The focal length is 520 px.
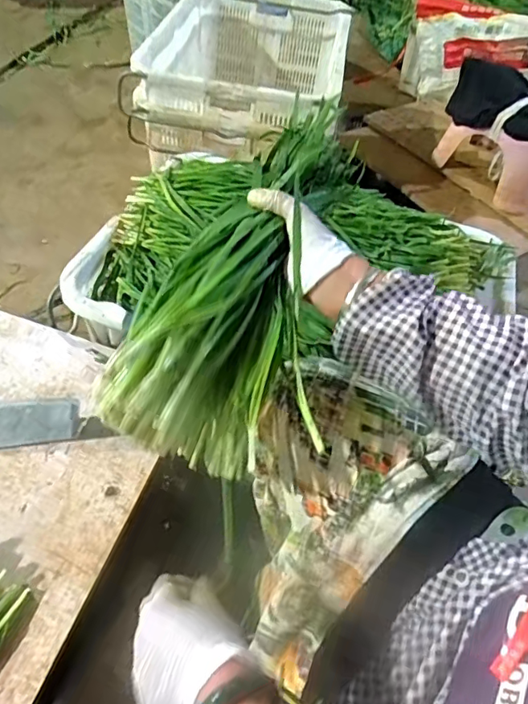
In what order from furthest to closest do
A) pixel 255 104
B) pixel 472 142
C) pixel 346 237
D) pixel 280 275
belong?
pixel 472 142
pixel 255 104
pixel 346 237
pixel 280 275

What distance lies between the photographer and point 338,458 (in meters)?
0.549

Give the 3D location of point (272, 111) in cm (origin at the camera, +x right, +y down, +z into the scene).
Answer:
(1.9, -52.2, 109.7)

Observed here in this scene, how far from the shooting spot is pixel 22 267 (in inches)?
50.89

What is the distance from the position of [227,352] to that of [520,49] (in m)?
2.040

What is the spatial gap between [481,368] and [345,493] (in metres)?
0.202

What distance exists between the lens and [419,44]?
1.904 metres

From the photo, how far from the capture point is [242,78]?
1.672m

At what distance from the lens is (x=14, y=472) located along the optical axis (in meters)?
0.643

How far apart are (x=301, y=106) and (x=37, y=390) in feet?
2.604

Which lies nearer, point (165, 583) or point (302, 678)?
point (165, 583)

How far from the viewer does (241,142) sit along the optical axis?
116.4 centimetres

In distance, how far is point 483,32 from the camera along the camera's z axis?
1.838 meters

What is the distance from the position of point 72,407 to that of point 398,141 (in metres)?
1.244

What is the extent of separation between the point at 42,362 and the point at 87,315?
9.2cm

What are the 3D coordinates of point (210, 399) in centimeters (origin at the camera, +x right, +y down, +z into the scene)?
(-5.0, 4.4, 48.9)

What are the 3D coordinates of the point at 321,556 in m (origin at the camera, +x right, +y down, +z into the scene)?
(0.059, 0.210, 0.545)

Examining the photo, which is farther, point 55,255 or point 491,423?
point 55,255

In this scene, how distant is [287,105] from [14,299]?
0.786m

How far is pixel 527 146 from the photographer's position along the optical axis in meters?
1.182

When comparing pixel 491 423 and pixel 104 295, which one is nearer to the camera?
pixel 491 423

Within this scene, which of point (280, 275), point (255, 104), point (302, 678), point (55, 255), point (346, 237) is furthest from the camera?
point (55, 255)

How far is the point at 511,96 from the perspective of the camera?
1236 millimetres
